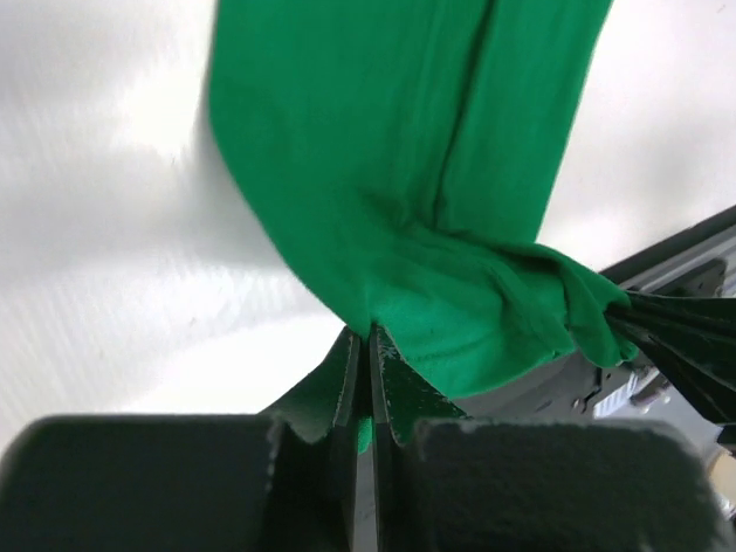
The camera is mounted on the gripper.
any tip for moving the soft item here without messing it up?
Keep a gentle but firm pinch on it and move slowly so it doesn't slip or bunch up.
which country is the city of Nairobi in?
Nairobi is in Kenya.
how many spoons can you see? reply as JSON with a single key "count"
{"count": 0}
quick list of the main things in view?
green cloth, white tabletop, black gripper fingers, dark rail at the table edge
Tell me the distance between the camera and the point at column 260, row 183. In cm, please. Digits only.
20.9
